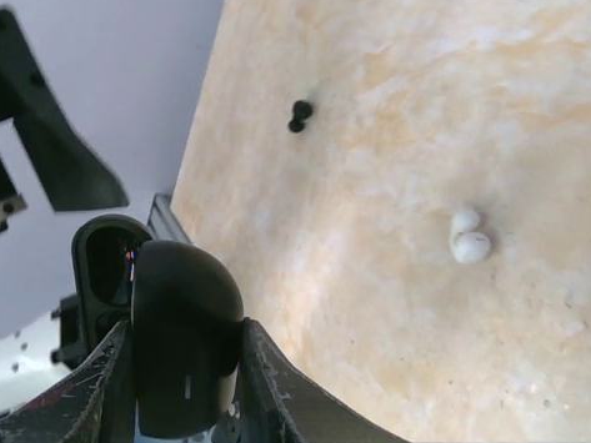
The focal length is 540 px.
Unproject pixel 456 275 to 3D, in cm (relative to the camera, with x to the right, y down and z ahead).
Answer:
(8.4, 2.9, 30.5)

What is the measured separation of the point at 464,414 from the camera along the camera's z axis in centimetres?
28.7

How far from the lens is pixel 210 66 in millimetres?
653

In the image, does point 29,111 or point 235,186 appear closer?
point 29,111

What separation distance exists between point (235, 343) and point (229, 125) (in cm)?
48.1

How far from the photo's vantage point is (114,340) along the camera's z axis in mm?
117

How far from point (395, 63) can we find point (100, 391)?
0.328 metres

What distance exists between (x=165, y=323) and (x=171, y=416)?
0.077ft

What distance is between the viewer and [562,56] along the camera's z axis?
0.275 m

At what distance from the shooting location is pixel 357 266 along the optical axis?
0.374m

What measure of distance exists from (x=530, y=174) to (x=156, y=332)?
21.9 cm

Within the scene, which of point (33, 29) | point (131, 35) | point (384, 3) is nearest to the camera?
point (384, 3)

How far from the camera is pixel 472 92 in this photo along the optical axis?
1.035 ft

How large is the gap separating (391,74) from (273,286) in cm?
19.4

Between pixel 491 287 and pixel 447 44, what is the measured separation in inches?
5.69

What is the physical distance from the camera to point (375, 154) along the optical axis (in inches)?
14.82

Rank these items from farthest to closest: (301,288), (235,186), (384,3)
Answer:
(235,186) > (301,288) > (384,3)

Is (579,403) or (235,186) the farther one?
(235,186)

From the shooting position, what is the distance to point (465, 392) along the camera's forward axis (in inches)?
11.35

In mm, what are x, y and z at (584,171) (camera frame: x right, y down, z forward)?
(123, -21, 258)

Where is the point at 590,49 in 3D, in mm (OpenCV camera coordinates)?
(127, -75, 265)

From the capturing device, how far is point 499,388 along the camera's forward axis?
0.899 feet

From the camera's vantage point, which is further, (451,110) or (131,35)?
(131,35)
